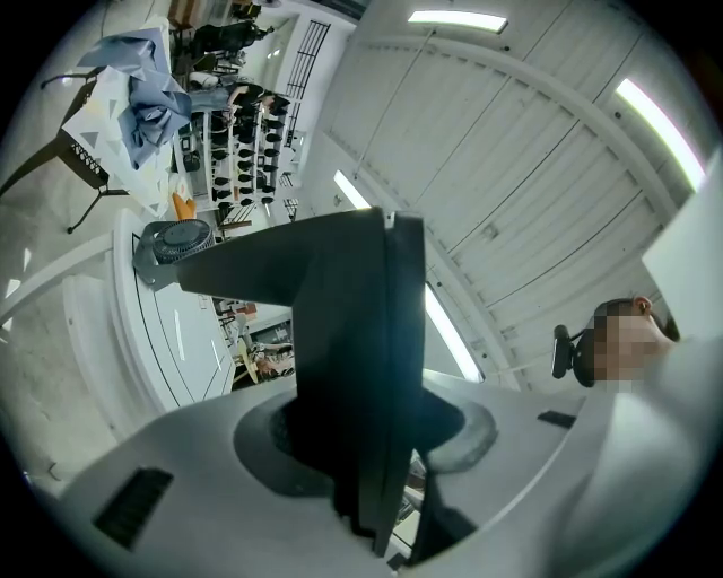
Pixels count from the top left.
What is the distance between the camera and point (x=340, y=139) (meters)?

It's roughly 2.694 m from the lens.

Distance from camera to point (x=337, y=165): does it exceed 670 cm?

no

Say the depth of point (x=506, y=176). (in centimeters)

The camera is 112.1 cm from point (x=506, y=176).

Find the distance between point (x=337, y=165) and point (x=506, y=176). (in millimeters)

Approximately 2981 mm.

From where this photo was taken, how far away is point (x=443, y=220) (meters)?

1.784 m, roughly.

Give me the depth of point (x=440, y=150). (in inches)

Maybe 59.7 in.

